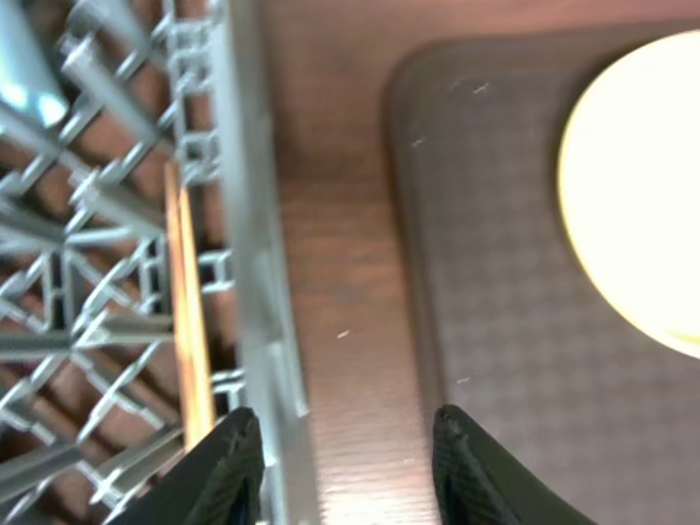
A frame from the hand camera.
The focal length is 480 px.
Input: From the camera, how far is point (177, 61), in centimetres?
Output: 26.1cm or so.
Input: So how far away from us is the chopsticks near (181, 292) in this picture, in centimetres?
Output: It's about 23.9cm away.
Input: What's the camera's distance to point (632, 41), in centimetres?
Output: That's 28.9cm.
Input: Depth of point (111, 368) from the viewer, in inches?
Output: 9.4in, roughly.
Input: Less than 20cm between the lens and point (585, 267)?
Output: no
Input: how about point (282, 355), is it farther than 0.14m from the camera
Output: yes
